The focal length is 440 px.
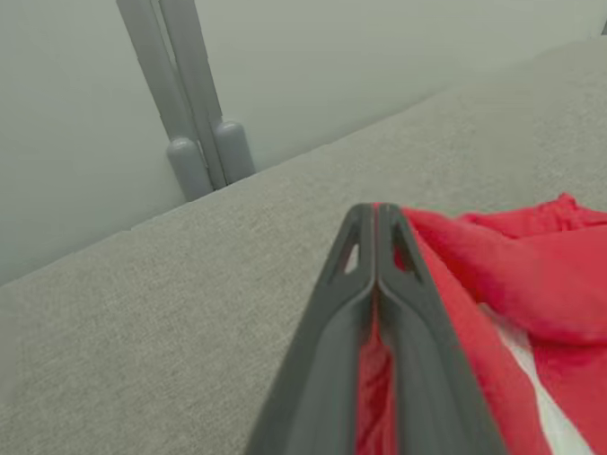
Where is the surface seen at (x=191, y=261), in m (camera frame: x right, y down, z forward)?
(-0.070, 0.021, 0.297)

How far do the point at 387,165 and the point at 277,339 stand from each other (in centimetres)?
17.2

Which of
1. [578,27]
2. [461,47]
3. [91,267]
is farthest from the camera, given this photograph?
[578,27]

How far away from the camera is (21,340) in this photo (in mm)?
272

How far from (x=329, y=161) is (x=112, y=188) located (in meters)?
0.356

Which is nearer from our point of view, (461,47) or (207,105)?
(207,105)

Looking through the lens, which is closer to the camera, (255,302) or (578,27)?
(255,302)

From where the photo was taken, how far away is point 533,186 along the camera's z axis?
1.025 ft

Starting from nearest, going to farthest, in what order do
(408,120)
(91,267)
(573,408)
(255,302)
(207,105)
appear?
(573,408)
(255,302)
(91,267)
(408,120)
(207,105)

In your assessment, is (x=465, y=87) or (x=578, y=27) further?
(x=578, y=27)

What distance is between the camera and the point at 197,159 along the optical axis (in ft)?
2.054

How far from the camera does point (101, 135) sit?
1.804ft

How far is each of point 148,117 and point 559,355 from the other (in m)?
0.521

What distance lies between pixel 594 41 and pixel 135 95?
0.581 meters

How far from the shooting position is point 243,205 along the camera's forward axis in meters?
0.336

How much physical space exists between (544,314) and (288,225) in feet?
0.582

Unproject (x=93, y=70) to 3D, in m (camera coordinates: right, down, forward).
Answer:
(-0.226, -0.172, 0.496)

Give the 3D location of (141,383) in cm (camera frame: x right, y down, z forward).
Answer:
(-8.1, 7.9, 24.1)

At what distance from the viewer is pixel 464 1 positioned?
677 mm

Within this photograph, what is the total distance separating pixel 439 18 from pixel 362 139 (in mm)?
428

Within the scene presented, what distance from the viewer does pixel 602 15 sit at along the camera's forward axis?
0.891 m

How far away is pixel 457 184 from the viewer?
0.322 meters

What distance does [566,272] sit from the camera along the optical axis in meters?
0.199
